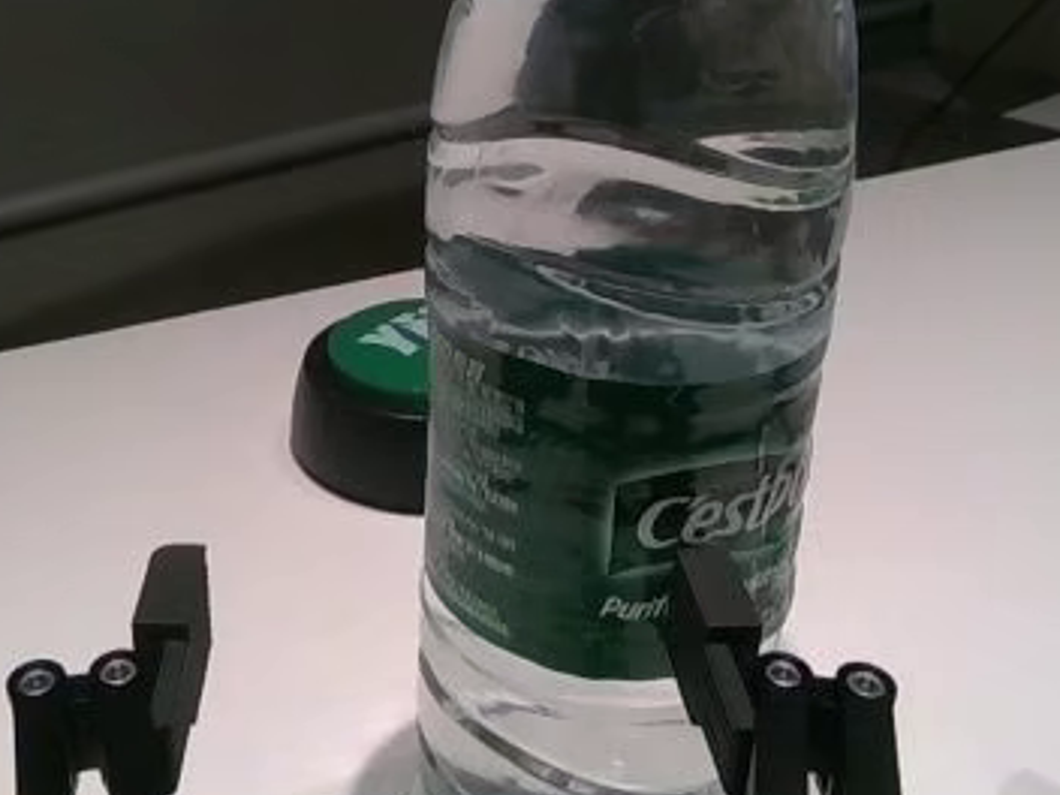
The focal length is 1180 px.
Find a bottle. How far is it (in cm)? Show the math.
Position in the image: (645, 233)
Opposite edges: (430, 166), (850, 196)
Size in pixels = √((850 - 430)² + (196 - 166)²) = 421 px
Actual size ≈ 6.4 cm
Depth = focal length × actual size / size in pixels = 1180 × 6.4 / 421 = 17.9 cm
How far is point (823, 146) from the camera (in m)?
0.171
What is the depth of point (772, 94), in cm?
16.4
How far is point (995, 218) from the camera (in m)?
0.559
